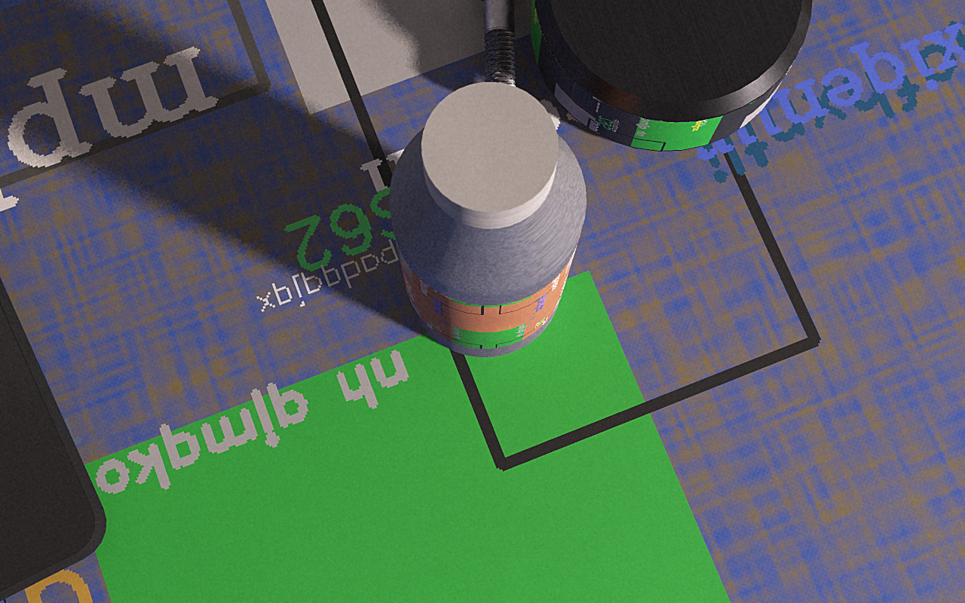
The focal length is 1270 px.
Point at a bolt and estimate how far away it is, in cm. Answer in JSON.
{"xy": [499, 41], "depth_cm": 40.1}
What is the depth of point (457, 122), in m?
0.277
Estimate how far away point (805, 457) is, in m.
0.386
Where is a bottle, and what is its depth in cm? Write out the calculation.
Position in the image: (486, 219)
Edge pixels: (390, 189), (576, 247)
Apparent span = √((576 - 390)² + (247 - 189)²) = 195 px
Actual span ≈ 4.7 cm
Depth = focal length × actual span / apparent span = 1270 × 4.7 / 195 = 30.6 cm
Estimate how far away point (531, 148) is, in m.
0.276
